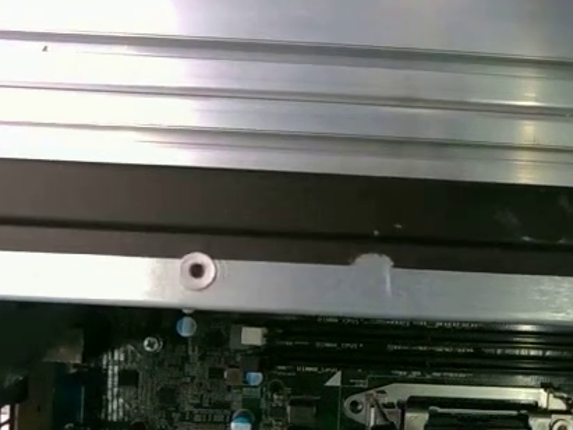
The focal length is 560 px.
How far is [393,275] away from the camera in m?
0.072

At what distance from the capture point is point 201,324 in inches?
8.69

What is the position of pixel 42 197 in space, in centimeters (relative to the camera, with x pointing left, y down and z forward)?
(3.1, -0.2, 7.4)

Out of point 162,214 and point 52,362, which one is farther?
point 52,362

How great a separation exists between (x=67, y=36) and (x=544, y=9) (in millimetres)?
217

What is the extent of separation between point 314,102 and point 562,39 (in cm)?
11.8

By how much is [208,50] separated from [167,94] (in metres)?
0.027

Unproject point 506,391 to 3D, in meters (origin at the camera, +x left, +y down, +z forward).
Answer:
(-0.088, 0.070, 0.211)

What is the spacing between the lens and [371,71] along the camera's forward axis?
25.3 centimetres

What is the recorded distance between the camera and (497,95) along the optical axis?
0.250 meters

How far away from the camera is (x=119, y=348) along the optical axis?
223 millimetres

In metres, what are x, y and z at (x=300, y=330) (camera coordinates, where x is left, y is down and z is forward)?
(-0.006, 0.045, 0.217)

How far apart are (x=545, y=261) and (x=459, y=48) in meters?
0.202

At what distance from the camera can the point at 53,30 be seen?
0.259 metres

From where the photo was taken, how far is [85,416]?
0.218 meters

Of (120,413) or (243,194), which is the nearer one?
(243,194)

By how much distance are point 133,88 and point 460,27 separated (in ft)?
0.496

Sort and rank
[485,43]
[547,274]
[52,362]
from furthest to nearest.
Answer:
1. [485,43]
2. [52,362]
3. [547,274]

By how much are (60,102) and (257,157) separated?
3.61 inches

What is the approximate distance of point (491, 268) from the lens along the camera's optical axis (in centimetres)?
7.1

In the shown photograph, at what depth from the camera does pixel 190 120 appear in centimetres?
25.8

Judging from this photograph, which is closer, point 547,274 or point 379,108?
point 547,274

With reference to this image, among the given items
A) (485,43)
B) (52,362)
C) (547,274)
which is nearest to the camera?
(547,274)
